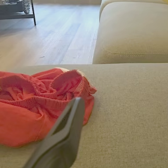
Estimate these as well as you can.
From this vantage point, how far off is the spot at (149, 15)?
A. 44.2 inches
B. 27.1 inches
A. 44.2 inches
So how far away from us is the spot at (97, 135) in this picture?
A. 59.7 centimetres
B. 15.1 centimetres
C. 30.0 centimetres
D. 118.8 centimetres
C. 30.0 centimetres
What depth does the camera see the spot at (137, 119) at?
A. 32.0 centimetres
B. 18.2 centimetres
A. 32.0 centimetres
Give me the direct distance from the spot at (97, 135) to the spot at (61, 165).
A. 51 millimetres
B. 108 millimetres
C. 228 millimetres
C. 228 millimetres
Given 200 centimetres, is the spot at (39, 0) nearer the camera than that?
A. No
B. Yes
A. No
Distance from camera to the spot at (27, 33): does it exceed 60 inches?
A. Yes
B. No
A. Yes
